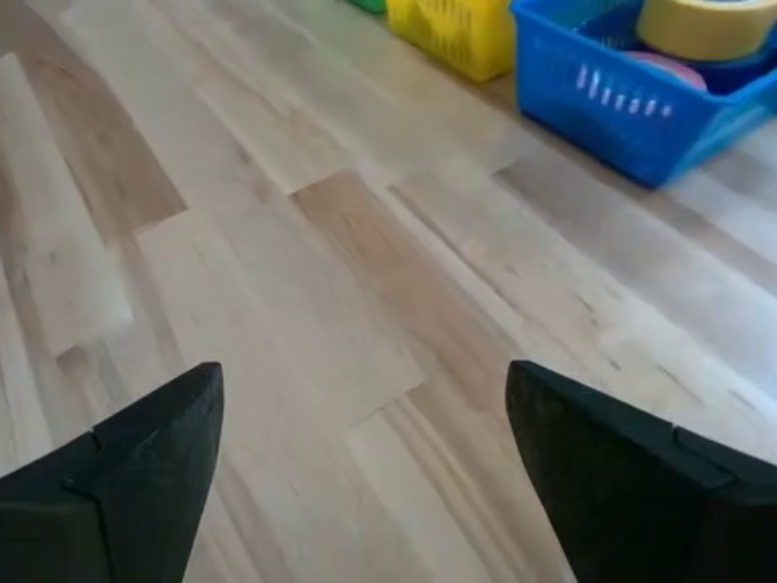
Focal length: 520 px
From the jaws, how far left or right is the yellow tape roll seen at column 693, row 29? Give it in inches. right: 6.8 in
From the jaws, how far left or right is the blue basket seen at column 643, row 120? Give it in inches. right: 5.1 in
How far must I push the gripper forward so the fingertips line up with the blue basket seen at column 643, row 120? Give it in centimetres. about 14.3 cm
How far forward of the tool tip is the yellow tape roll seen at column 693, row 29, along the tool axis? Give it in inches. about 7.6 in
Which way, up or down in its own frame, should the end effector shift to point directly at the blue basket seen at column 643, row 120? up
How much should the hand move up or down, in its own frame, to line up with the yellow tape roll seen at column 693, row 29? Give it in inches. up: 3.4 in
